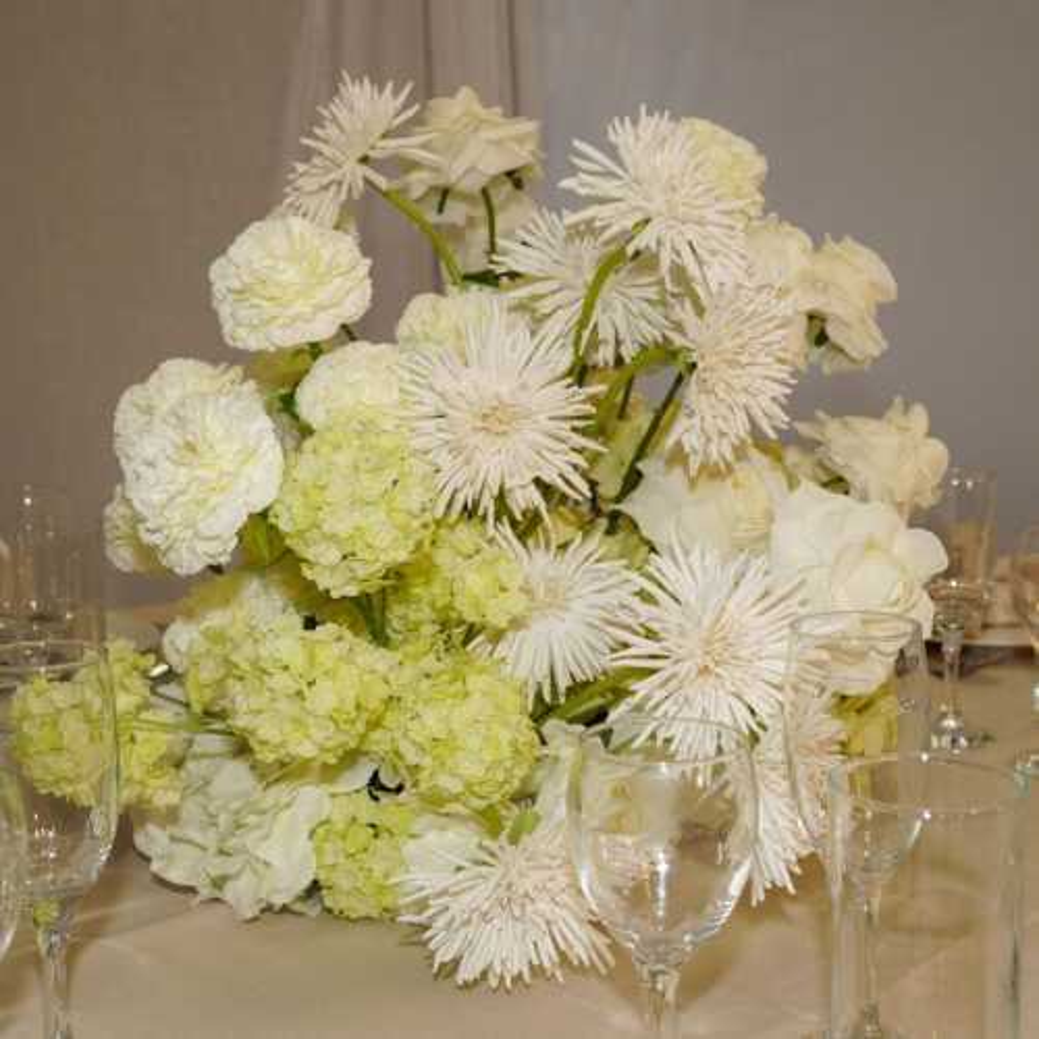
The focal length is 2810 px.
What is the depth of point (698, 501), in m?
1.421
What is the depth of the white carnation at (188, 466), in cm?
131.7
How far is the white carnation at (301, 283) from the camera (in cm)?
137.5
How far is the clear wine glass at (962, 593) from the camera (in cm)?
173.5
